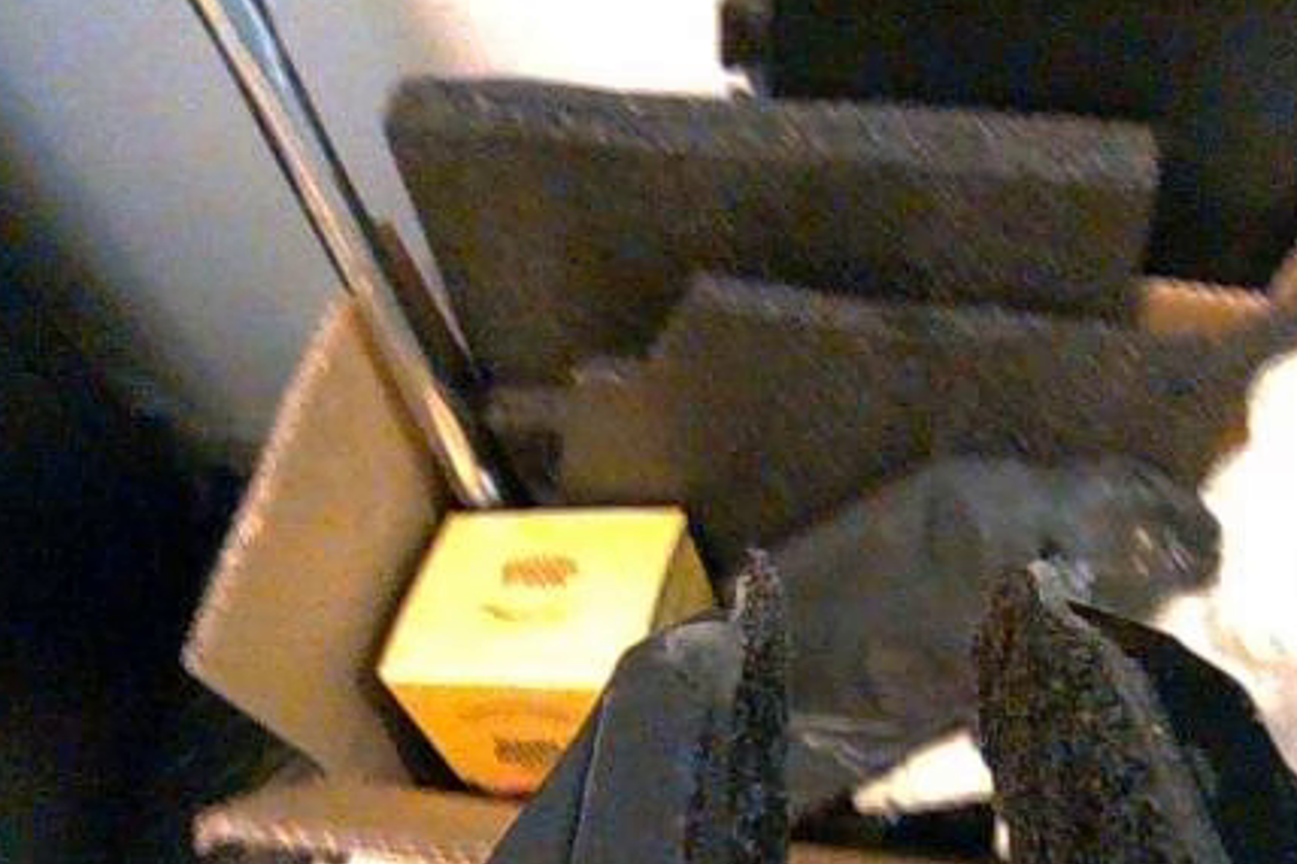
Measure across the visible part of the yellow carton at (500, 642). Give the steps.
Real size ≈ 10.6 cm
Opposite edges: (421, 725), (629, 509)
Size in pixels = sqrt((629 - 421)^2 + (725 - 509)^2) = 300 px
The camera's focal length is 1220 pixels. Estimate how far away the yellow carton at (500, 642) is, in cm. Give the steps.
Depth = focal length * real size / size in pixels = 1220 * 10.6 / 300 = 43.1 cm
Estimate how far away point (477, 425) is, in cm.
45.0
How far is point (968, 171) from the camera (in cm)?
34.4
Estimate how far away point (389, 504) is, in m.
0.443
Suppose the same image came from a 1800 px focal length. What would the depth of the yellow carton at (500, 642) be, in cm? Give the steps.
Depth = focal length * real size / size in pixels = 1800 * 10.6 / 300 = 63.6 cm
